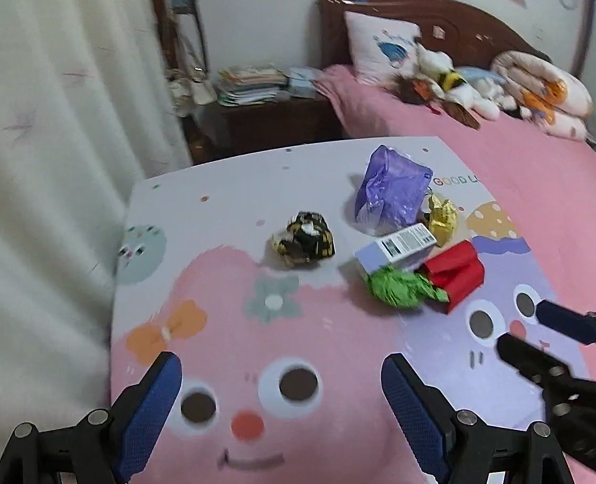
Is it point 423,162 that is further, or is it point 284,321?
point 423,162

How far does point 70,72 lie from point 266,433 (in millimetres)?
651

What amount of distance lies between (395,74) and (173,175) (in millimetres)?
1090

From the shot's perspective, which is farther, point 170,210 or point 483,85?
point 483,85

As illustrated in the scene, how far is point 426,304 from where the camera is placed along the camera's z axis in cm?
34.7

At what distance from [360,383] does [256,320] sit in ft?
0.474

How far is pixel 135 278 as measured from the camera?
0.384m

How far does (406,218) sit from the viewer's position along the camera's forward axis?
0.399 m

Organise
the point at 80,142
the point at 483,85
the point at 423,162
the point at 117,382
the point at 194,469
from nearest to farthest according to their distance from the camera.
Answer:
the point at 194,469 < the point at 117,382 < the point at 80,142 < the point at 423,162 < the point at 483,85

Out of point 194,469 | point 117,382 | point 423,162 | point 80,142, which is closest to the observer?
point 194,469

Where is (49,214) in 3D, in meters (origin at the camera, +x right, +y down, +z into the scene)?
(-0.333, -0.050, 0.288)

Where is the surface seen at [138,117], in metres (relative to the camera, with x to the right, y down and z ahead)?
(-0.416, -0.349, 0.647)

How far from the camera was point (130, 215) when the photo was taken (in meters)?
0.475

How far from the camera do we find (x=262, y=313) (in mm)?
347

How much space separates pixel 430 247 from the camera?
0.366 metres

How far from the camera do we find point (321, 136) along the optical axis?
1.327 m

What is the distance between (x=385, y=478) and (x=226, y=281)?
1.027ft

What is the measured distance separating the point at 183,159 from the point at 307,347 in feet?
3.550

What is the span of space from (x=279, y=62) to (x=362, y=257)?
1.457 m

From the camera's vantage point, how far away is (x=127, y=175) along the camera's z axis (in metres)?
0.567

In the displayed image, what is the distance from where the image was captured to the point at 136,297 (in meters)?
0.363

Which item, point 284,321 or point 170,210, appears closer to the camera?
point 284,321

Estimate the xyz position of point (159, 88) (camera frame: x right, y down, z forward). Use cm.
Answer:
(-49.9, -59.3, 89.8)
